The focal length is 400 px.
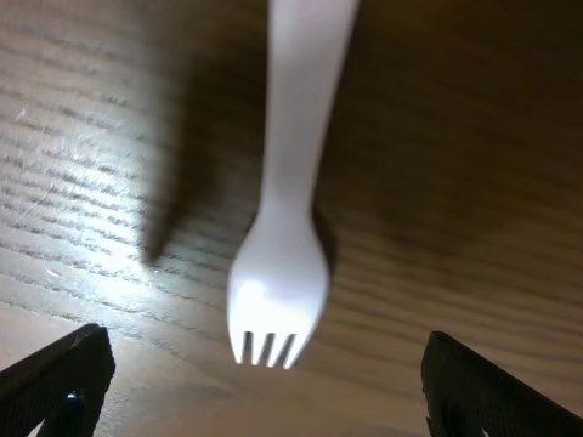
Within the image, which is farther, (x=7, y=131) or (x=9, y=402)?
(x=7, y=131)

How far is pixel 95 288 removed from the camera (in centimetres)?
11.2

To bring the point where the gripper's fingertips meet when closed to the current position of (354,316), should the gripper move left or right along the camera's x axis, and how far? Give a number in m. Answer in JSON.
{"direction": "right", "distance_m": 0.027}

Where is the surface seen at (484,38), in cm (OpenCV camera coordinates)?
(4.2, -4.0, 9.0)

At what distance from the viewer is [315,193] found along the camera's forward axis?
4.08 inches

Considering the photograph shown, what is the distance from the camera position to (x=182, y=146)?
0.311 feet

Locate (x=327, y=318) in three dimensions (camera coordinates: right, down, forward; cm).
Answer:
(1.1, 3.1, 12.2)

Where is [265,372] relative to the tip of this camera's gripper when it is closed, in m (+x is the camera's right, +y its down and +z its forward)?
(-0.001, 0.017, 0.037)

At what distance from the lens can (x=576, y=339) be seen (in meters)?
0.133

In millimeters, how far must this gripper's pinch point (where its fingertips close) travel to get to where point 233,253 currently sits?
30

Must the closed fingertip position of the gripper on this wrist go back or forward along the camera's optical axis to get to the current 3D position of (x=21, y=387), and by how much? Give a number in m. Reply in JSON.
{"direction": "back", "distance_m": 0.033}

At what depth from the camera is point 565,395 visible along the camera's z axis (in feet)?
0.478

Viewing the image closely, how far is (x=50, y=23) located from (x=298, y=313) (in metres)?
0.093

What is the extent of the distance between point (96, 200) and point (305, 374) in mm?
86

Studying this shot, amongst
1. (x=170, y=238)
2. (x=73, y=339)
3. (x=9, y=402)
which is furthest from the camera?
(x=170, y=238)

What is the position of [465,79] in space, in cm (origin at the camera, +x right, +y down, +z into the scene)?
(4.0, -3.2, 9.3)

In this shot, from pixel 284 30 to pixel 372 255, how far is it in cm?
6.3

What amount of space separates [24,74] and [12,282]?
61mm

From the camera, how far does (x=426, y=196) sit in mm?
106

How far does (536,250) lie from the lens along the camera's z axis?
0.117 meters

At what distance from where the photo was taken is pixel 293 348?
122 mm

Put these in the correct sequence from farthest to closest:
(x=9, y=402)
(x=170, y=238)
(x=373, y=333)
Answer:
1. (x=373, y=333)
2. (x=170, y=238)
3. (x=9, y=402)

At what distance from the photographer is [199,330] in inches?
4.77

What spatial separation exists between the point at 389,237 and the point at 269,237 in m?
0.034

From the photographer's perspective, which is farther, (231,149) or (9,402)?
(231,149)
